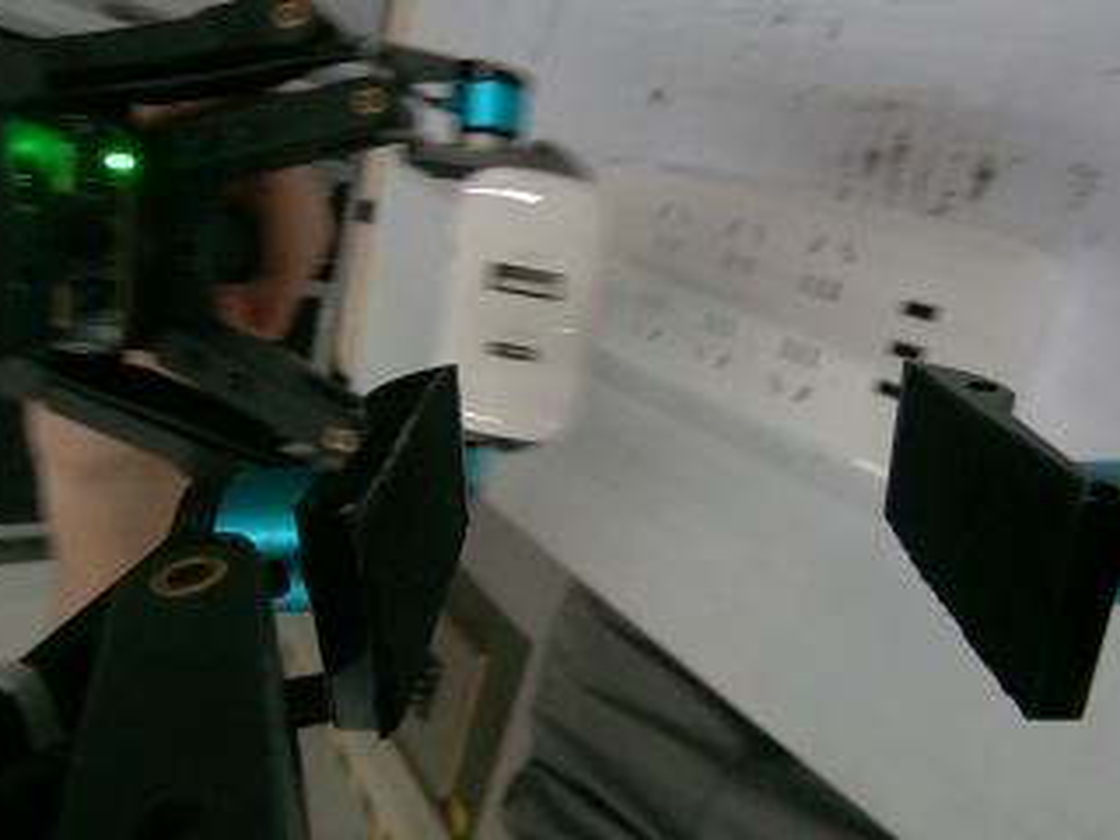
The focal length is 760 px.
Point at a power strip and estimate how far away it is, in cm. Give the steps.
Pixel: (782, 288)
Edge pixels: (792, 439), (837, 205)
Apparent size = √((837 - 792)² + (439 - 205)²) = 238 px
True size ≈ 8.8 cm
Depth = focal length × true size / apparent size = 760 × 8.8 / 238 = 28.1 cm
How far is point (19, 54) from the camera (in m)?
0.153
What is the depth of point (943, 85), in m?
0.278
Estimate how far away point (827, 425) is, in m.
0.279
